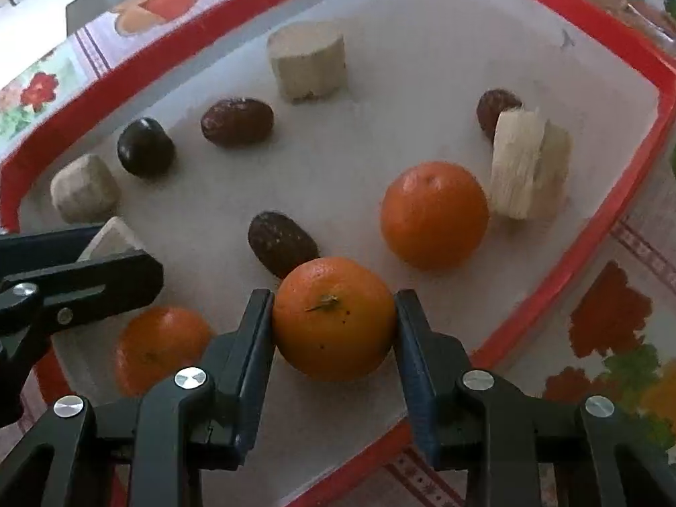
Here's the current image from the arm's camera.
(1) So how far away from us is the red-rimmed tray seen at column 609, row 69 in this picture in inches?
Solution: 6.8 in
(2) So how far away from us is the orange seen at column 434, row 209 in this picture in inches?
Solution: 4.8 in
(3) Can you estimate how wide the orange seen at column 434, row 209 actually is in inches?
Solution: 1.3 in
